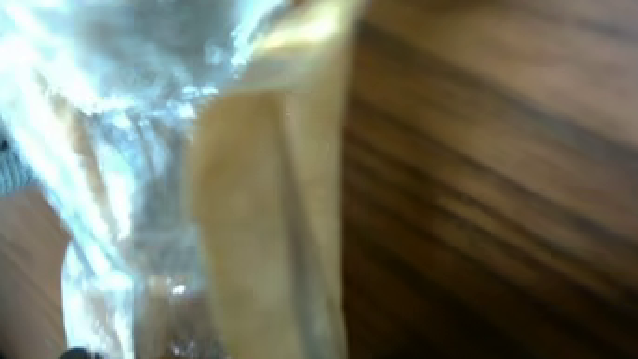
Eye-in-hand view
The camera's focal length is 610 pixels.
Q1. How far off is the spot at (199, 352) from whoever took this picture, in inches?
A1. 3.6

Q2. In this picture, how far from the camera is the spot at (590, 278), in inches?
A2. 2.7

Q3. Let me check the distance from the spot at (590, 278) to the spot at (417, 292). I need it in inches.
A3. 1.0

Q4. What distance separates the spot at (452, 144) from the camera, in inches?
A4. 2.9

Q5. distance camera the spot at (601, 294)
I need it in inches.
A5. 2.7

